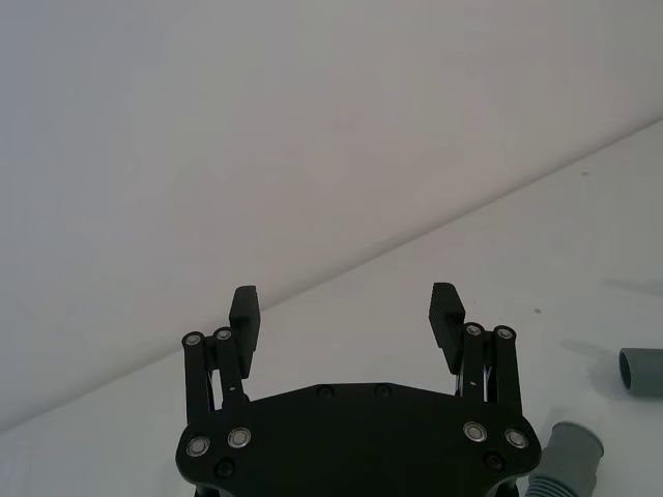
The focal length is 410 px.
the surface at 508,116 vs the surface at 621,174 nearer: the surface at 508,116
nearer item, the surface at 131,83 vs the surface at 33,386: the surface at 131,83
the surface at 81,75 camera range: 22.3 cm
the surface at 495,227 distance from viewpoint: 41.7 cm
the surface at 136,359 depth estimate: 31.0 cm
